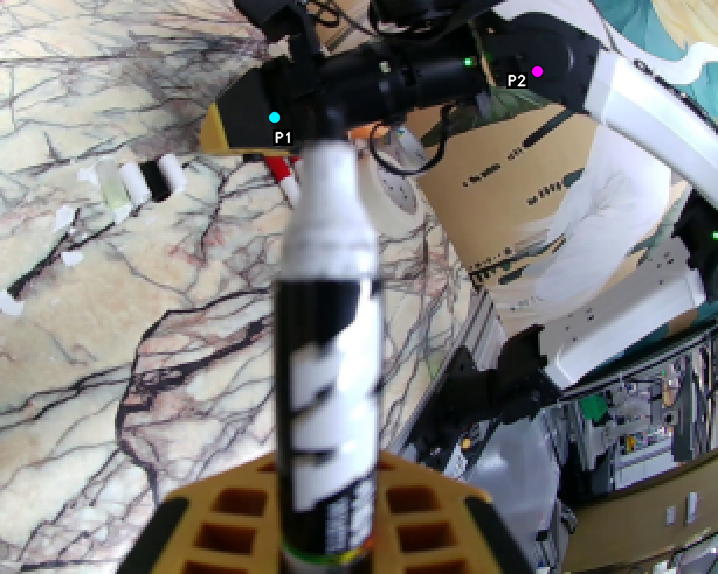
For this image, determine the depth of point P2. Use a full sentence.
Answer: Point P2 has a depth from the camera of 16.5 cm.
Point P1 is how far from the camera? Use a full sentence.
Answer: From where the picture was taken, point P1 is about 21.9 cm away.
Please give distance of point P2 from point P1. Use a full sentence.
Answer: Measured point to point, point P2 and point P1 are 16.6 cm apart.
